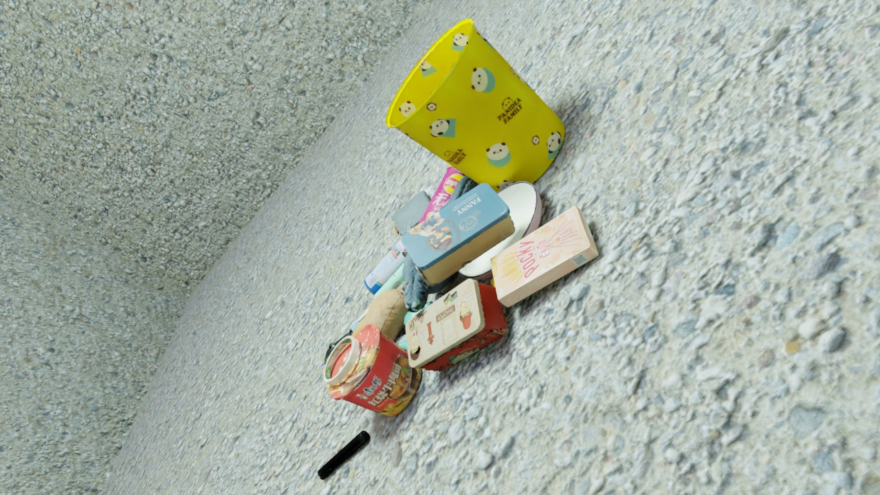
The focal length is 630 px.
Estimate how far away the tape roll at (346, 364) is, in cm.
105.0
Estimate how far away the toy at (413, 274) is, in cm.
113.7
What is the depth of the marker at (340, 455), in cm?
109.5
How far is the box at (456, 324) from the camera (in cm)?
97.0
